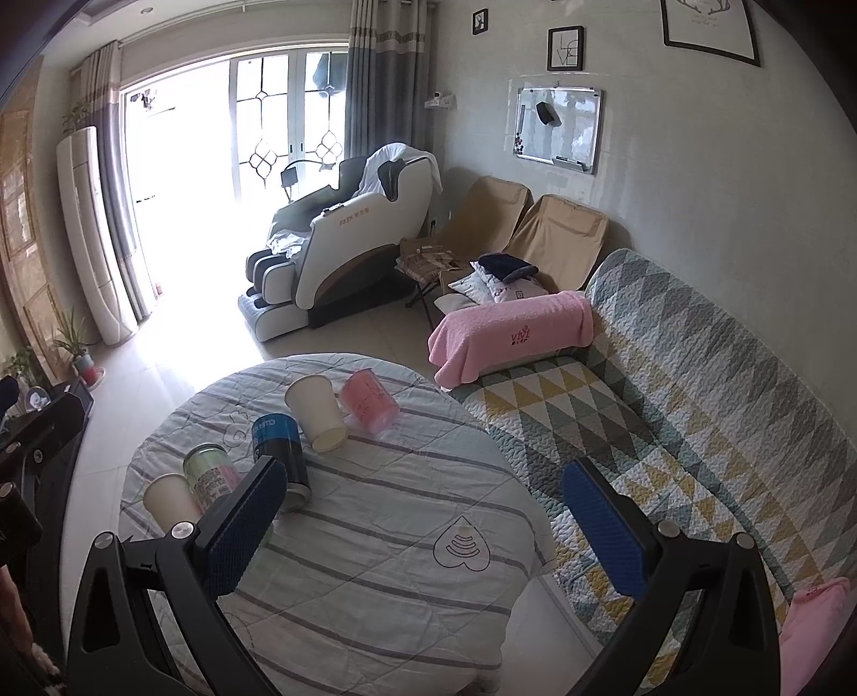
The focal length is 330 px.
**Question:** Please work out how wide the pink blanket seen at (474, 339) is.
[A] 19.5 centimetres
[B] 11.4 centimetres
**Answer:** A

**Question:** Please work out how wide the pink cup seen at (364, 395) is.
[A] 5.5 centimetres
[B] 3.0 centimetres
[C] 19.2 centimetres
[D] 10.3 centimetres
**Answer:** A

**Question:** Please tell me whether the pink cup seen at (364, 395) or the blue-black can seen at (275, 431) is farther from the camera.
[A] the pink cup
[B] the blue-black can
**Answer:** A

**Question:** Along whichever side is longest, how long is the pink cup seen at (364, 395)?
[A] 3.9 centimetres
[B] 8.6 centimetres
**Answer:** B

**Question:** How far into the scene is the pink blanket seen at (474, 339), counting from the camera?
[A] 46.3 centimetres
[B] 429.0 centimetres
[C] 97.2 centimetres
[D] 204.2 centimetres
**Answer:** C

